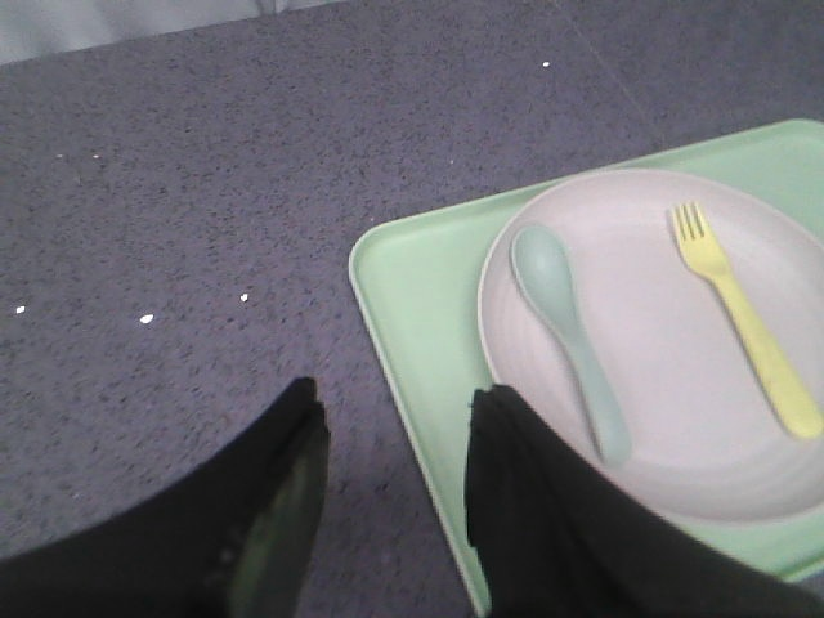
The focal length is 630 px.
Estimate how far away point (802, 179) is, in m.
0.445
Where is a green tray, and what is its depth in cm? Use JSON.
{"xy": [416, 264], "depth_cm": 39.6}
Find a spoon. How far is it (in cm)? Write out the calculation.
Pixel: (536, 251)
Opposite edges: (527, 227), (611, 465)
Size in the image = √((611 - 527)² + (465 - 227)²) = 252 px
Real size ≈ 14.3 cm
Distance from the camera = focal length × real size / size in the image = 630 × 14.3 / 252 = 35.8 cm
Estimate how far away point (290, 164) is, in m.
0.442
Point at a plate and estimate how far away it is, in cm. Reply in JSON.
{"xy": [713, 460], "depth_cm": 33.5}
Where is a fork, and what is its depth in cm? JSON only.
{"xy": [793, 404], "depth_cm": 34.6}
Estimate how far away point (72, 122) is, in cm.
45.4
